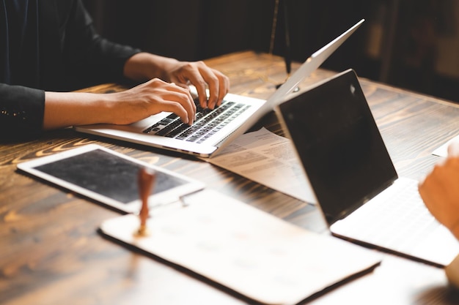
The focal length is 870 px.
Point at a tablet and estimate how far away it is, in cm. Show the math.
Location: (108, 178)
Endpoints: (17, 164), (202, 188)
Span in pixels = √((202 − 17)² + (188 − 164)²) = 187 px
Real span ≈ 23.2 cm
Distance = focal length × real span / span in pixels = 870 × 23.2 / 187 = 107.9 cm
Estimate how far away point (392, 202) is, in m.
1.101
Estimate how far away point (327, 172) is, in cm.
102.9
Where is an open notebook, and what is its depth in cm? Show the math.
Location: (213, 121)
Endpoints: (77, 129), (363, 20)
Span in pixels = √((363 − 77)² + (129 − 20)²) = 306 px
Real span ≈ 43.9 cm
Distance = focal length × real span / span in pixels = 870 × 43.9 / 306 = 124.8 cm
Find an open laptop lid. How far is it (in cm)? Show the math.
Location: (338, 144)
Endpoints: (319, 84), (357, 207)
Span in pixels = √((357 − 319)² + (207 − 84)²) = 129 px
Real span ≈ 15.8 cm
Distance = focal length × real span / span in pixels = 870 × 15.8 / 129 = 106.6 cm
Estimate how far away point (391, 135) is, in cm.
134.9
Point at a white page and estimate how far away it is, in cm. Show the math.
Location: (267, 163)
Endpoints: (229, 145), (312, 191)
Span in pixels = √((312 − 229)² + (191 − 145)²) = 95 px
Real span ≈ 12.9 cm
Distance = focal length × real span / span in pixels = 870 × 12.9 / 95 = 118.1 cm
